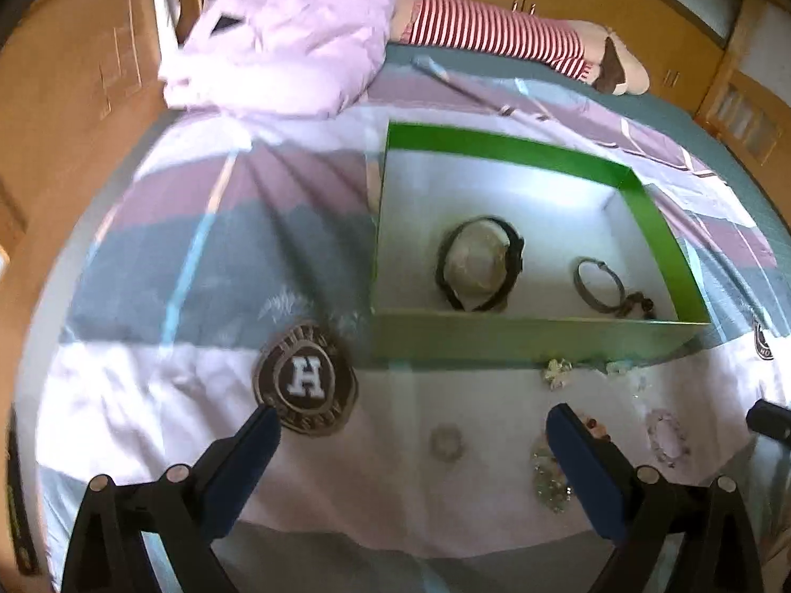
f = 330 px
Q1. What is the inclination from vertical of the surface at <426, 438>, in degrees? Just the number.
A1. 90

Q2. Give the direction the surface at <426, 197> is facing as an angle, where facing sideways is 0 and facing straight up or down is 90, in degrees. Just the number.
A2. 88

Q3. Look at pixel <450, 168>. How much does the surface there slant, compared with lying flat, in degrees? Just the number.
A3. 85

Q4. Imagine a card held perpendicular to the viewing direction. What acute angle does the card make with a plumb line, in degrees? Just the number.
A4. 58

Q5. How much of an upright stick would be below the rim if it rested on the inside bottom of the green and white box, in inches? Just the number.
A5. 3

